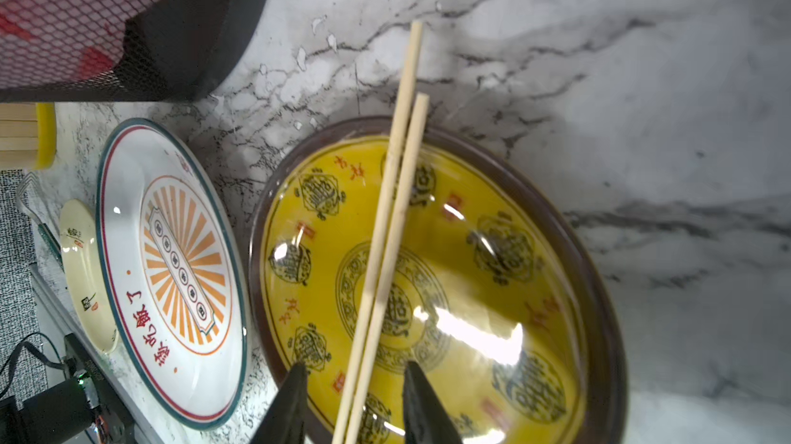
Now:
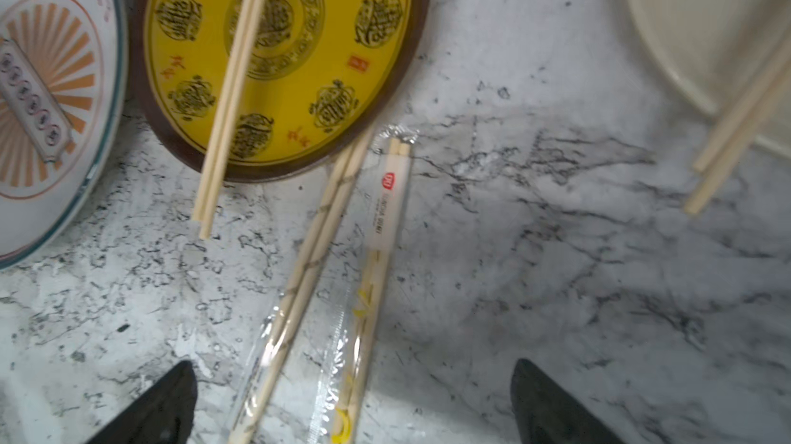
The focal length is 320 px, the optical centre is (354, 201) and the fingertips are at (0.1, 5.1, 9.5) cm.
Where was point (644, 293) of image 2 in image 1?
out of view
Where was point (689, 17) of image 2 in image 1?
out of view
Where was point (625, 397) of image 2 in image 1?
out of view
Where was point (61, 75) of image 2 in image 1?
[199, 261]
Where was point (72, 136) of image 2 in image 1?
[215, 321]
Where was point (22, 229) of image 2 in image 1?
[198, 383]
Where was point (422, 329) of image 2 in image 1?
out of view
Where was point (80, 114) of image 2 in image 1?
[218, 305]
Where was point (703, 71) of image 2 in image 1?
out of view
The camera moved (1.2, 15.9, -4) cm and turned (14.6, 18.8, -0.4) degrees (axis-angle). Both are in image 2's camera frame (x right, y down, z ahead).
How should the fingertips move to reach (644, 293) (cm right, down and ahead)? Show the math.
Match in image 1: out of view, so can't triangulate
Depth ≈ 11.3 cm
Right of the camera ≈ 10.3 cm
Down from the camera ≈ 3.1 cm
Offset = (right, down, depth) − fingertips = (10.3, 3.1, 11.3) − (0.1, 5.1, 9.5) = (10.2, -2.0, 1.8) cm
If I closed now, would that point be between the fingertips? no
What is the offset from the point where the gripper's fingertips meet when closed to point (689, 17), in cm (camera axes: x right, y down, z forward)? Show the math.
Match in image 1: out of view, so can't triangulate
Depth ≈ 11.0 cm
Right of the camera ≈ 11.6 cm
Down from the camera ≈ -5.9 cm
Offset = (right, down, depth) − fingertips = (11.6, -5.9, 11.0) − (0.1, 5.1, 9.5) = (11.5, -11.0, 1.5) cm
If I closed now, would that point be between the fingertips? no
